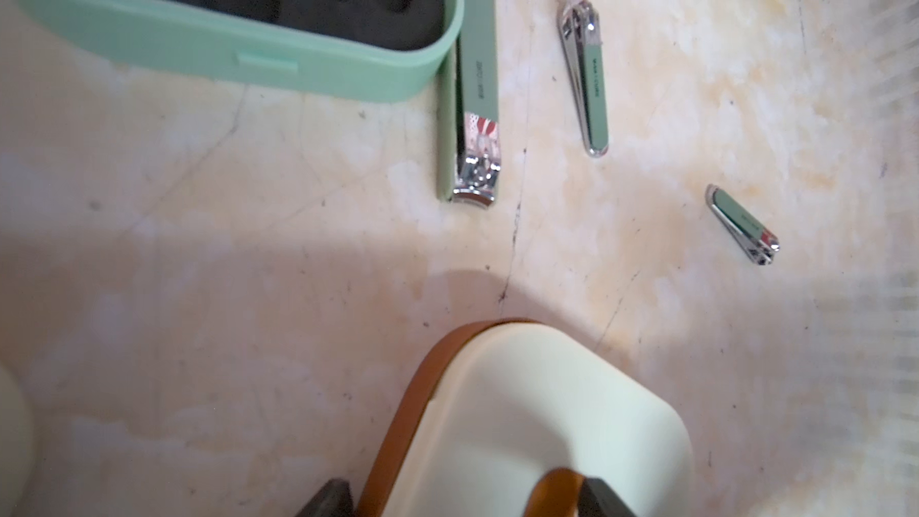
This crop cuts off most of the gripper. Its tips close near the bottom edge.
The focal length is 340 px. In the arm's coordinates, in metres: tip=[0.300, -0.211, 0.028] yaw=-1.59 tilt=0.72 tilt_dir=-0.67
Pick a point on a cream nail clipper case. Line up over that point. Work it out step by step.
Cream nail clipper case: pixel (527, 425)
Going straight down, the gripper lands at: (462, 497)
Error right in the picture ≈ 0.013 m
Error up in the picture ≈ 0.020 m
Picture right, in the arm's axes = (cos(yaw), sin(yaw)) = (cos(-1.59), sin(-1.59)) = (-0.019, -1.000)
Picture up, in the arm's axes = (-sin(yaw), cos(yaw)) = (1.000, -0.019)
Move = error right × picture right + error up × picture up = 0.013 × (-0.019, -1.000) + 0.020 × (1.000, -0.019) = (0.020, -0.013) m
Target = tip + move = (0.300, -0.211) + (0.020, -0.013) = (0.320, -0.224) m
Distance to move = √(0.020² + (-0.013)²) = 0.024 m
Lined up already (within 0.02 m)? 0.024 ≥ 0.02, so no
